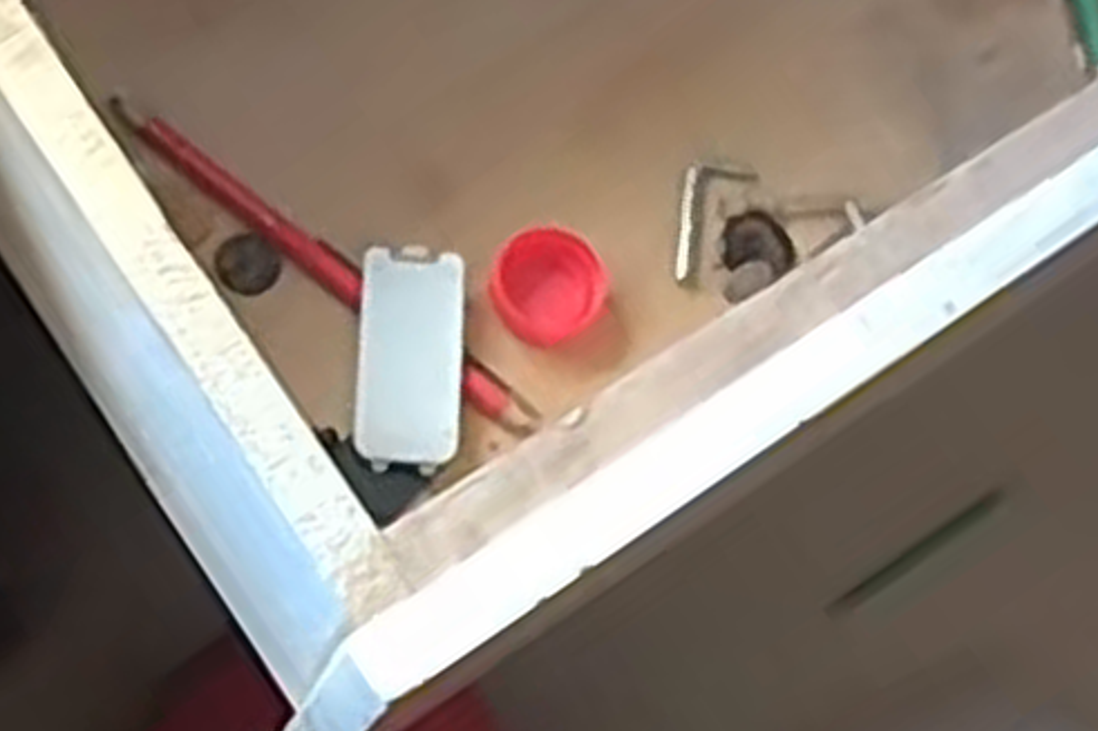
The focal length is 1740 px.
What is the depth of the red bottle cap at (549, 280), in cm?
49.2
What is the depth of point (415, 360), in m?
0.47
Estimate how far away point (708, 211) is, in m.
0.51
